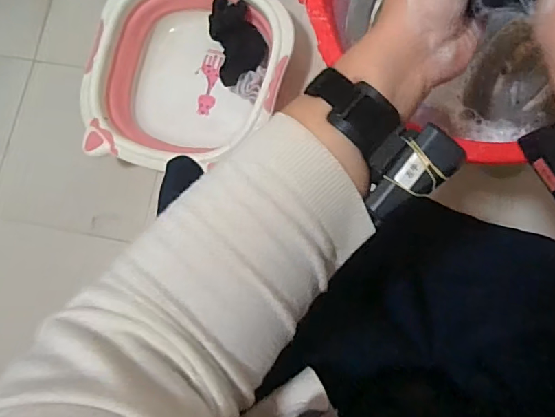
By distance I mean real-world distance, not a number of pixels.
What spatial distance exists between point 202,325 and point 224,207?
6.3 cm

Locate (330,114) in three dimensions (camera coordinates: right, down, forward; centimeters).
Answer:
(3.4, -5.8, 27.7)

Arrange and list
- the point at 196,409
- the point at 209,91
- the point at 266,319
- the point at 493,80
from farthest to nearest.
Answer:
the point at 209,91 > the point at 493,80 > the point at 266,319 > the point at 196,409

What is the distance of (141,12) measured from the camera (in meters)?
0.806

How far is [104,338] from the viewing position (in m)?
0.254

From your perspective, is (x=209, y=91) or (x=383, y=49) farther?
(x=209, y=91)

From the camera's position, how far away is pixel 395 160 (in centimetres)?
28.3

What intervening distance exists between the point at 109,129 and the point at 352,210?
62.1 centimetres

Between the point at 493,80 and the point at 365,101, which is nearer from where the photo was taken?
the point at 365,101

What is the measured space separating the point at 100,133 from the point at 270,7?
0.345m

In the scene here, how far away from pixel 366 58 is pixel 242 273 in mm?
149

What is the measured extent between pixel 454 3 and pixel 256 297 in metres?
0.215

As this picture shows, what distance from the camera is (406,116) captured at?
0.294m

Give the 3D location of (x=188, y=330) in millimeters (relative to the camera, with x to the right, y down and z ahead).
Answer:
(-44, 62, 266)

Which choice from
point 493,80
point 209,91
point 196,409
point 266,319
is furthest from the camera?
point 209,91

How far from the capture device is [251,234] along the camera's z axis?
0.885 ft

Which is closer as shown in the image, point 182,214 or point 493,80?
point 182,214

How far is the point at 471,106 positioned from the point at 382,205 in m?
0.225

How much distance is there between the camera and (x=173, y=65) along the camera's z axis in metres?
0.861

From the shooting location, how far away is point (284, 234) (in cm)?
27.2

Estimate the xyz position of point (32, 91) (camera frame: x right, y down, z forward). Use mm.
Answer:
(-463, -232, 958)

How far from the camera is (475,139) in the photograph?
445 mm

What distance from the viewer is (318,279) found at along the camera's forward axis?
0.985 ft
